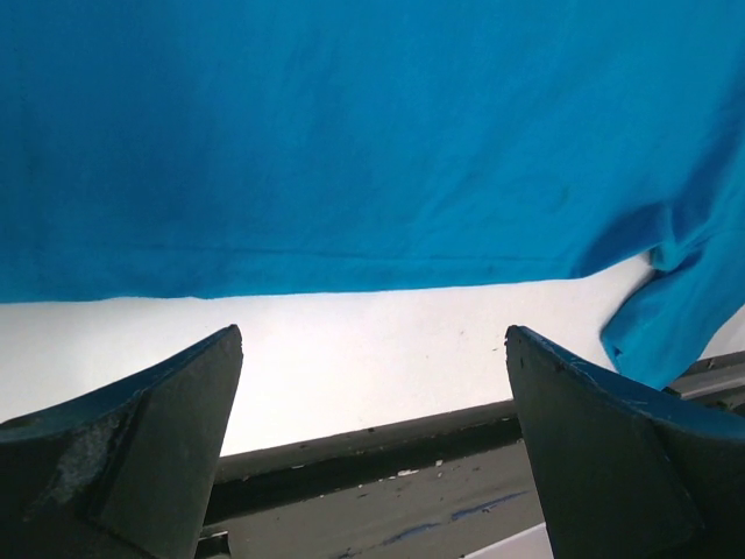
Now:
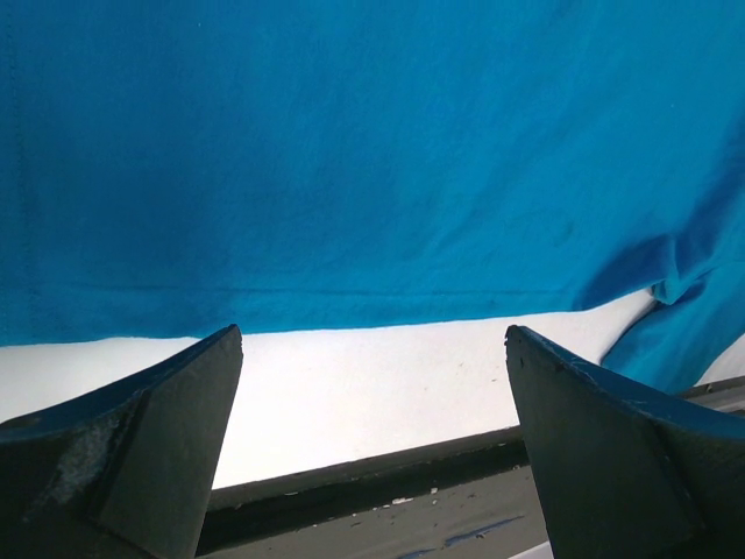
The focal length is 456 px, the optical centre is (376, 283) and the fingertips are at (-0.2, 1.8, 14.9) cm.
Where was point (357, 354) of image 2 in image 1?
[359, 319]
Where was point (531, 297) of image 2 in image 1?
[529, 264]
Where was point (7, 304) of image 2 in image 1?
[15, 260]
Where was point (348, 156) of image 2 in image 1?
[342, 117]
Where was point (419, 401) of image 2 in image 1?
[421, 369]
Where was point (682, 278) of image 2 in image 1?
[679, 244]
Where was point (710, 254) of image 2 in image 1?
[706, 219]
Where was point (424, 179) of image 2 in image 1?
[418, 141]
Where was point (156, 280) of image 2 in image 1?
[159, 238]
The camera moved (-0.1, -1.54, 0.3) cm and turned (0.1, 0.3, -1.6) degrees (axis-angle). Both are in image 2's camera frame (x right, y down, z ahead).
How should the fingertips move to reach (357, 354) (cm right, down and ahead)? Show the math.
In image 1: (359, 319)
Lens distortion: small
Without the rotation = (359, 319) rotated by (-0.1, -0.3, 1.6) degrees = (356, 319)
Shift in y = 319 - 354 = -35 px
Pixels from centre = 319 - 283 = 36 px
Depth = (focal length * move down - pixels from centre * move ahead) / shift = (456 * (-1.54) - 36 * 0.3) / (-35) = (-702.24 - 10.8) / (-35) = -713.04 / (-35) = 20.4 cm
Right of the camera = (x - centre x) * depth / focal length = (357 - 376) * 20.4 / 456 = -0.8 cm
Down from the camera = (y - centre y) * depth / focal length = (354 - 283) * 20.4 / 456 = 3.2 cm
Offset = (right, down, depth) - fingertips = (-0.8, 3.2, 20.4) - (-0.2, 1.8, 14.9) = (-0.6, 1.4, 5.5) cm
Is that point where the fingertips would close? no
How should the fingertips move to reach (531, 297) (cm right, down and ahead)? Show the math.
In image 1: (529, 264)
Lens distortion: small
Without the rotation = (529, 264) rotated by (-0.1, -0.3, 1.6) degrees = (527, 269)
Shift in y = 269 - 297 = -28 px
Pixels from centre = 269 - 283 = -14 px
Depth = (focal length * move down - pixels from centre * move ahead) / shift = (456 * (-1.54) - (-14) * 0.3) / (-28) = (-702.24 - (-4.2)) / (-28) = -698.04 / (-28) = 24.9 cm
Right of the camera = (x - centre x) * depth / focal length = (531 - 376) * 24.9 / 456 = 8.5 cm
Down from the camera = (y - centre y) * depth / focal length = (297 - 283) * 24.9 / 456 = 0.8 cm
Offset = (right, down, depth) - fingertips = (8.5, 0.8, 24.9) - (-0.2, 1.8, 14.9) = (8.7, -1.0, 10.0) cm
Is that point where the fingertips would close? no
